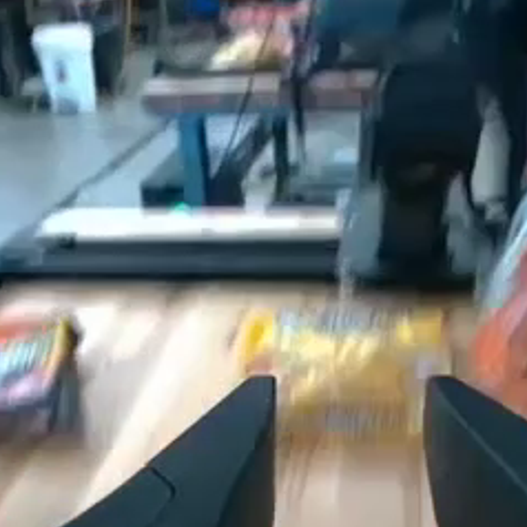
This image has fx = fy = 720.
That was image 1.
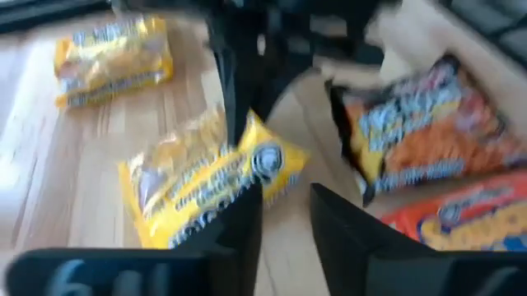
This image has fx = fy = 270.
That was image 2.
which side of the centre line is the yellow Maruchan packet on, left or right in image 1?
right
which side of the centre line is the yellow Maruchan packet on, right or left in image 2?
left
